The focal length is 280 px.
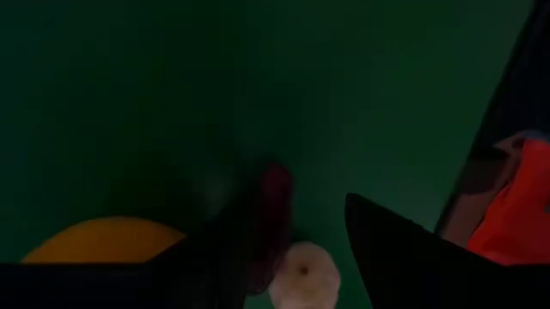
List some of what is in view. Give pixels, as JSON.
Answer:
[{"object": "yellow fruit", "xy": [104, 243]}, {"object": "garlic bulb", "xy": [302, 274]}]

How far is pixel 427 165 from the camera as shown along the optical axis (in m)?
0.177

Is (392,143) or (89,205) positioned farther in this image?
(392,143)

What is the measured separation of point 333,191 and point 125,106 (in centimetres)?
11.5

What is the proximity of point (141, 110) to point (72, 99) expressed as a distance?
23 millimetres

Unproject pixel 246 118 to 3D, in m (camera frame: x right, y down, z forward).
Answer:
(-0.014, -0.017, 0.127)

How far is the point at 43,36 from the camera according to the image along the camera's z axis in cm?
9.1

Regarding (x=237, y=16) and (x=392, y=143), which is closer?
(x=237, y=16)

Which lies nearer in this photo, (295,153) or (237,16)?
(237,16)

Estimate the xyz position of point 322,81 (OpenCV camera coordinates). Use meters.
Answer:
(0.021, -0.035, 0.130)

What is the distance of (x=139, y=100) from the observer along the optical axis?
4.30 inches

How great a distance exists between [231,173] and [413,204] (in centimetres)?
13.1

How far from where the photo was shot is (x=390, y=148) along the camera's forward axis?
0.534ft

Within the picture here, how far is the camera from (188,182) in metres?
0.131

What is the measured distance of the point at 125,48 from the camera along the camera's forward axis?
3.93 inches

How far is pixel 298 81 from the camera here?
0.126 m

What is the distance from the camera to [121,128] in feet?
0.367

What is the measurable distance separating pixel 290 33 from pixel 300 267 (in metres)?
0.110
